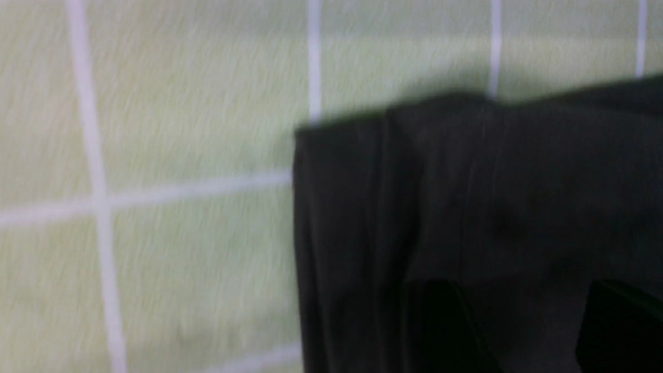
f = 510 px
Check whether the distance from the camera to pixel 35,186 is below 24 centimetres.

Yes.

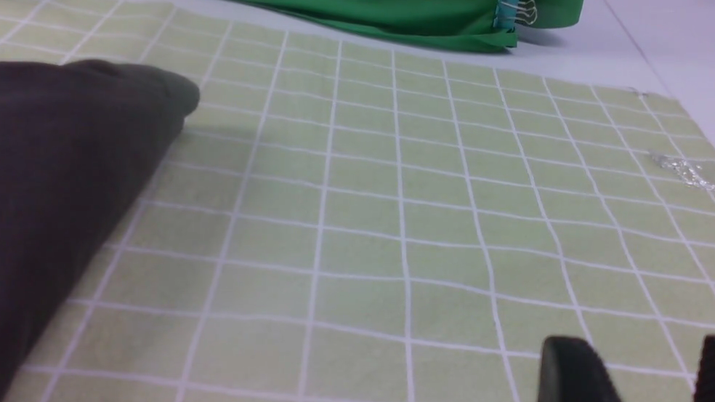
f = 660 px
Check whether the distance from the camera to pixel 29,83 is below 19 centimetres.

No.

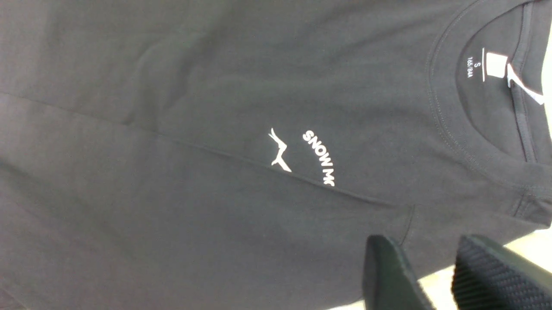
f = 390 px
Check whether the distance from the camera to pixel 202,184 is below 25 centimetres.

No.

